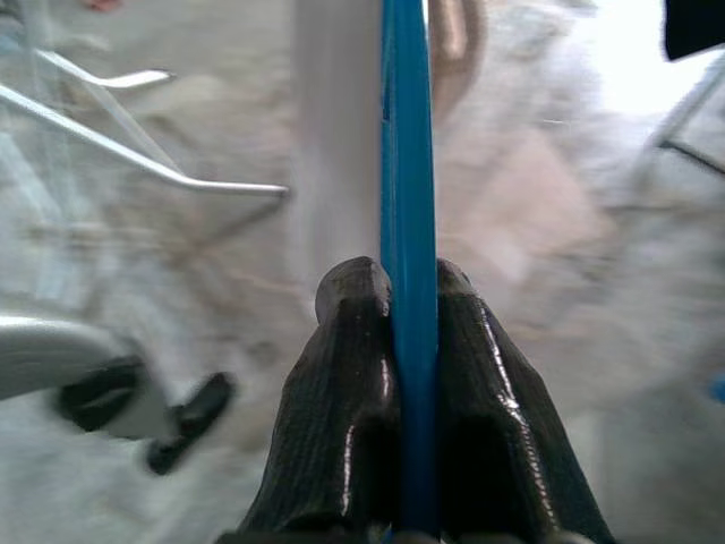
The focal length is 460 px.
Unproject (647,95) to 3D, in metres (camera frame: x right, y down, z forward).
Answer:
(0.685, -0.425, 1.097)

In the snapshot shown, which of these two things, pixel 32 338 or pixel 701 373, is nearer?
pixel 32 338

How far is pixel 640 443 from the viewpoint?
79.0 centimetres

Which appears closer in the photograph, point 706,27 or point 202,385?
point 706,27

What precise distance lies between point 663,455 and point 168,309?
91.4 cm

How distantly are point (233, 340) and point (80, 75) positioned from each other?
0.713m

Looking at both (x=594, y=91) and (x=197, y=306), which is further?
(x=594, y=91)

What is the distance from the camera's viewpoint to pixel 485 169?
0.991 metres

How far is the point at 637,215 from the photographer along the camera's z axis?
931 millimetres

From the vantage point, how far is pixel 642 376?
2.660 feet

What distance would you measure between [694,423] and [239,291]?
0.844m

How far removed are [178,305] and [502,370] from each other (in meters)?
0.874

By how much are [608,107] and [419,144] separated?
1.217 meters

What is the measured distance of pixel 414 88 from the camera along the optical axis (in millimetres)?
75

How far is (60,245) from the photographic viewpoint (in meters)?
0.913

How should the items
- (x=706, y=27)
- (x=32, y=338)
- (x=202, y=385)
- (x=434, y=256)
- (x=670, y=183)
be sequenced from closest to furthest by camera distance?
(x=434, y=256)
(x=32, y=338)
(x=706, y=27)
(x=202, y=385)
(x=670, y=183)

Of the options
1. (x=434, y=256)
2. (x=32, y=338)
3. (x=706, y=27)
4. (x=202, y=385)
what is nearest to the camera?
(x=434, y=256)

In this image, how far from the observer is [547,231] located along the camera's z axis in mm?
918

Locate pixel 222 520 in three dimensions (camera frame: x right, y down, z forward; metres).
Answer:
(-0.213, 0.377, 0.696)

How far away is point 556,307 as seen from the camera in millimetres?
850

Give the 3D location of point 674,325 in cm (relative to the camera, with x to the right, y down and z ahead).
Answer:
(57.1, 9.8, 83.7)

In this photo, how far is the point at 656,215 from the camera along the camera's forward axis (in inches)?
36.62

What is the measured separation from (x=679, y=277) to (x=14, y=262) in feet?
4.233
